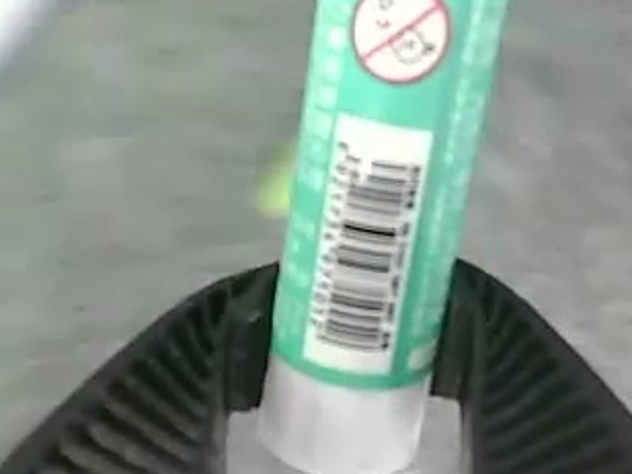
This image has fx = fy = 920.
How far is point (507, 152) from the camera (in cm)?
21.5
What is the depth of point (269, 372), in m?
0.123
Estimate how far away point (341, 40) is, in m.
0.103
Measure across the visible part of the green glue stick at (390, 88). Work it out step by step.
Actual size ≈ 2.1 cm
Edges: (308, 74), (484, 104)
Size in the image = √((484 − 308)² + (104 − 74)²) = 179 px
